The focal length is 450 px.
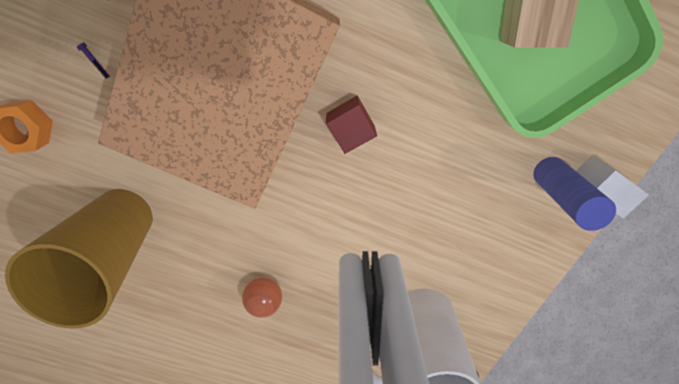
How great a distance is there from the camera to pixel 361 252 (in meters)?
0.444

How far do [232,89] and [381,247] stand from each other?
0.213 m

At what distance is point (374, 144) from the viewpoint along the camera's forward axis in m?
0.395

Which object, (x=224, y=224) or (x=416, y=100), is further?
(x=224, y=224)

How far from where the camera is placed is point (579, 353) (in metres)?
1.415

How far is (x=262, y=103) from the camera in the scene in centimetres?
32.0

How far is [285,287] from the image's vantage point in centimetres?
46.2

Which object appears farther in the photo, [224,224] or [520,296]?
[520,296]

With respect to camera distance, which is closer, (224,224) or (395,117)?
(395,117)

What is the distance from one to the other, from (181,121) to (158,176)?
10.3 cm

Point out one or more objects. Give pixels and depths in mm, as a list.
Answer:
- ball (262, 297): 423 mm
- block (350, 124): 356 mm
- cylinder (575, 194): 345 mm
- box (215, 79): 312 mm
- tray (548, 75): 368 mm
- cup (68, 277): 368 mm

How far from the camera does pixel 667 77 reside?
0.373m

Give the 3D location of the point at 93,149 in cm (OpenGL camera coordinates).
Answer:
(-21.8, 3.8, -39.5)

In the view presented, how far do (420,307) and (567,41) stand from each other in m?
0.260

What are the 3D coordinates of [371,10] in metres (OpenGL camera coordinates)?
(0.024, 0.140, -0.349)

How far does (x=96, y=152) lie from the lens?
1.300 feet

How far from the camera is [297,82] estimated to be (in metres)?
0.314

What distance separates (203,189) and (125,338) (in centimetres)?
21.3
